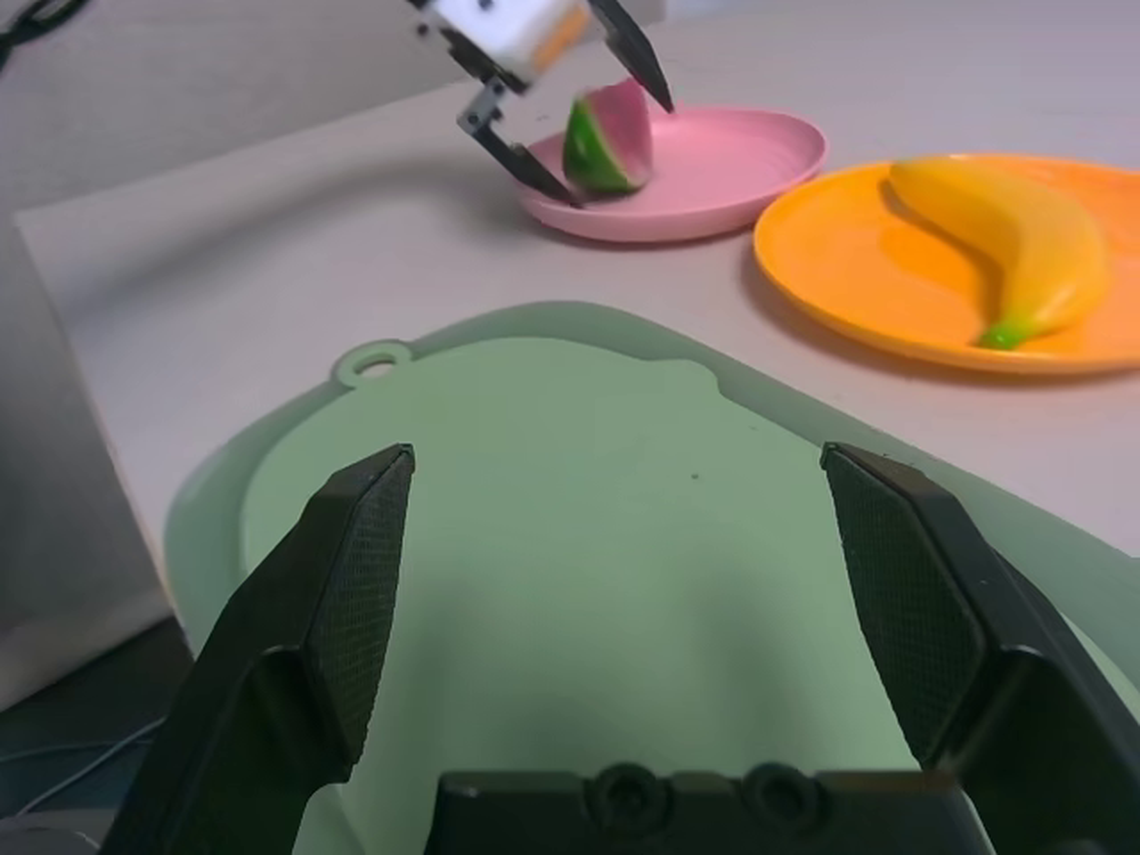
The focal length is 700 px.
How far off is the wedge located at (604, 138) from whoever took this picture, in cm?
40.3 centimetres.
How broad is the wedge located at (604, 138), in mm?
56 millimetres.
